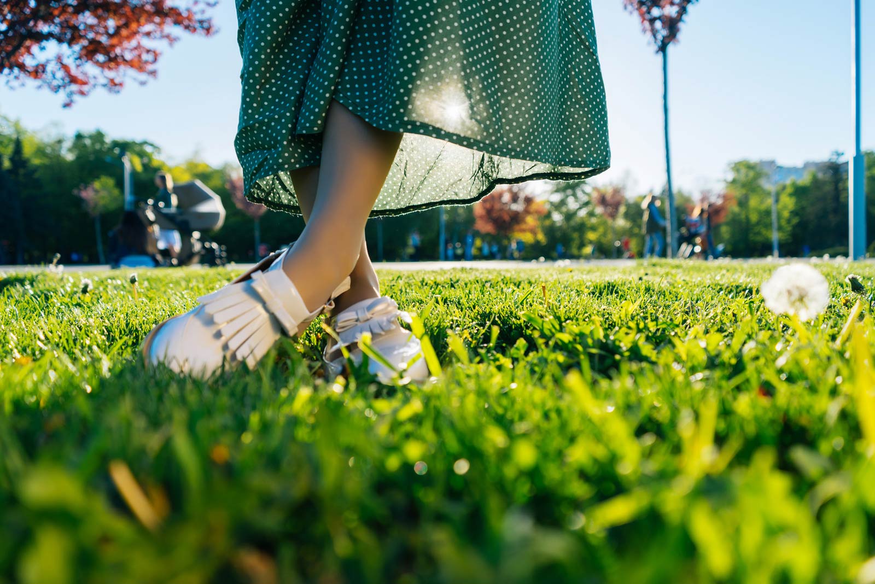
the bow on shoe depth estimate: 77.7 cm
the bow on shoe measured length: 7.5 cm
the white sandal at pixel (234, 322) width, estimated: 7.4 cm
